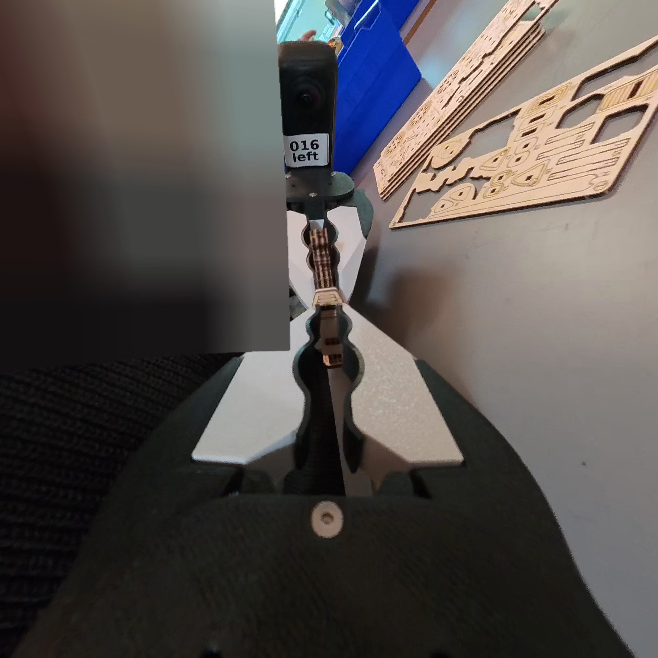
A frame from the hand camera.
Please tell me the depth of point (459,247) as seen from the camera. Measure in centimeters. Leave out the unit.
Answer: 18.2
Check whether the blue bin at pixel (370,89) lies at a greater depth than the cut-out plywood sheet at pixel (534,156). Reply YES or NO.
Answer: YES
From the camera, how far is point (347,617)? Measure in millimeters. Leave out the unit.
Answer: 40
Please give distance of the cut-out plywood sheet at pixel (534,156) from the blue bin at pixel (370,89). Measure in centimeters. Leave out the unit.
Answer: 34.1
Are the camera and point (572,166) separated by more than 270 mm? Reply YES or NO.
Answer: NO
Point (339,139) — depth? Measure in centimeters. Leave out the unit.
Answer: 43.3
